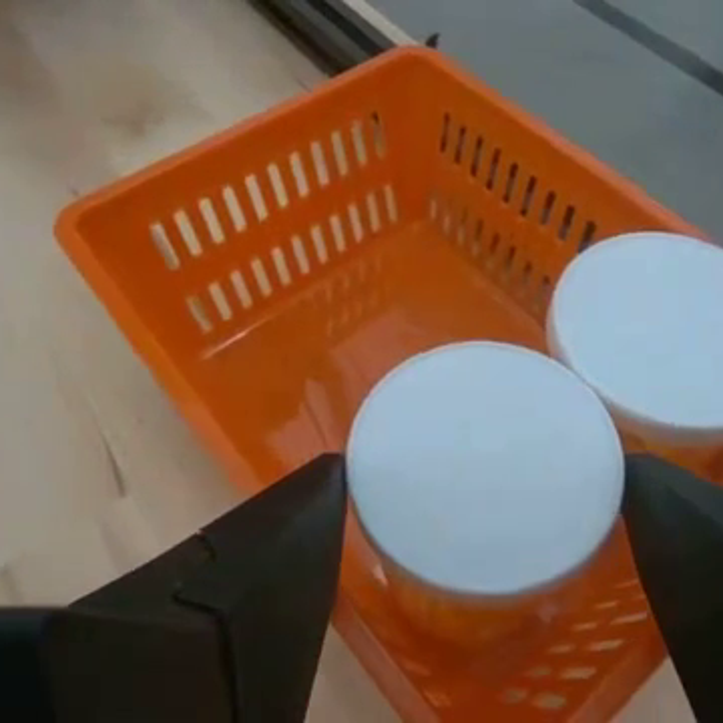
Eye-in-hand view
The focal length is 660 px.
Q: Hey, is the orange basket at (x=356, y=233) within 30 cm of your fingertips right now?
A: Yes.
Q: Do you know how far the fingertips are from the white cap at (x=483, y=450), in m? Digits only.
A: 0.007
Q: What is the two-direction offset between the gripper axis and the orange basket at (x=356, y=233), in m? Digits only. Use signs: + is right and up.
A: [-0.032, 0.022]
